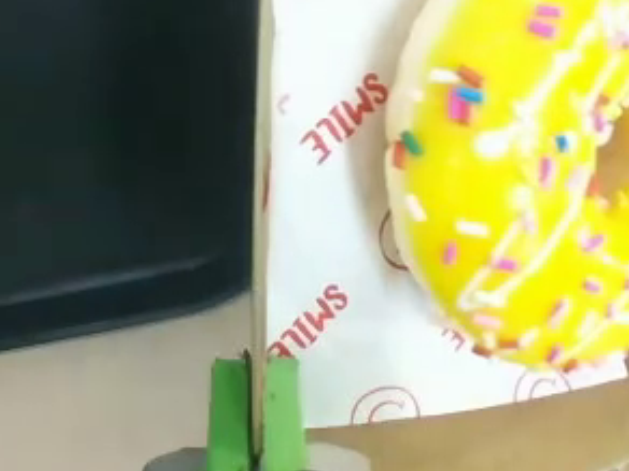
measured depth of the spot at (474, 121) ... 124 millimeters
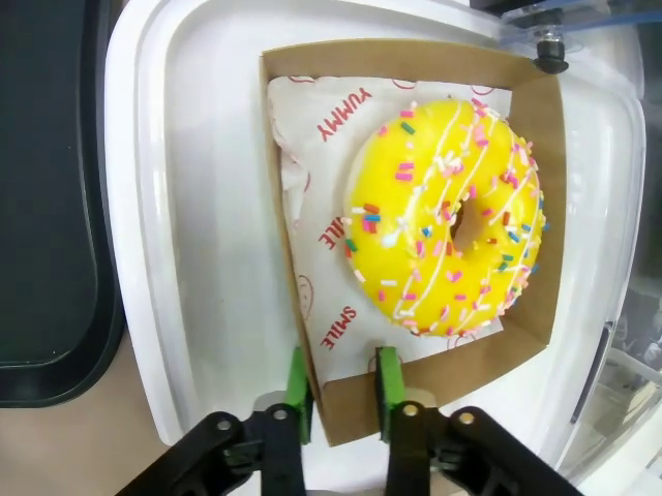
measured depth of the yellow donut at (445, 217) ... 125 millimeters
